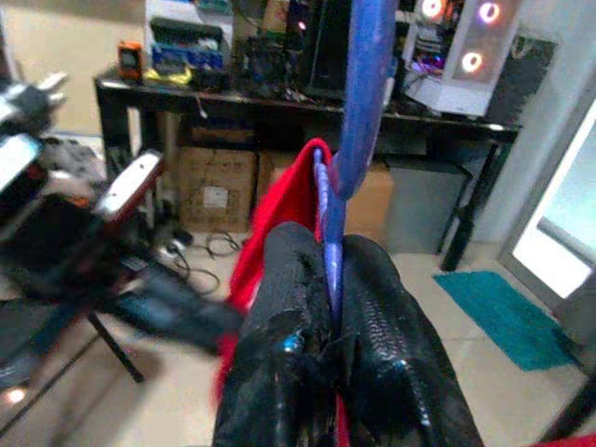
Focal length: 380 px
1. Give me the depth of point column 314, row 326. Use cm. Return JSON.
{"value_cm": 6.3}
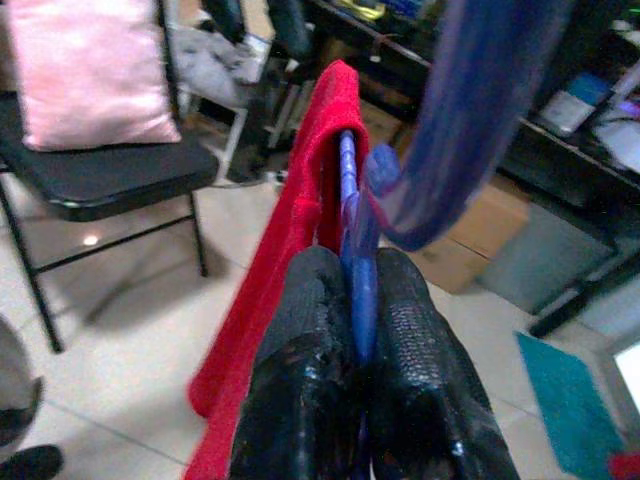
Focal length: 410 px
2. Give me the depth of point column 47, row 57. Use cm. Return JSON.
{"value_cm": 70.8}
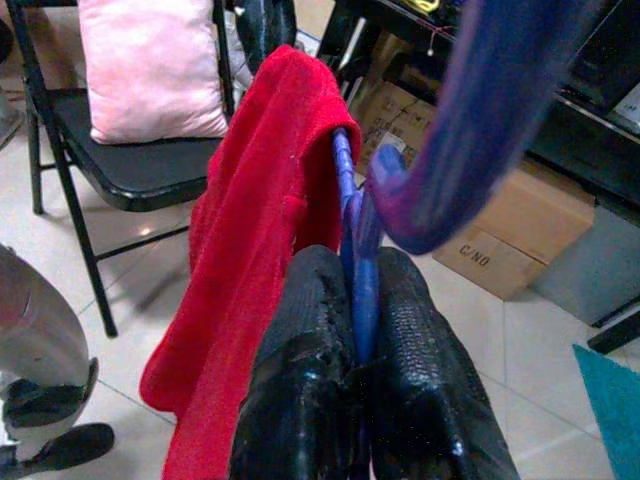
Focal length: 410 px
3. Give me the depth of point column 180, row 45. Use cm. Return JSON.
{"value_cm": 79.3}
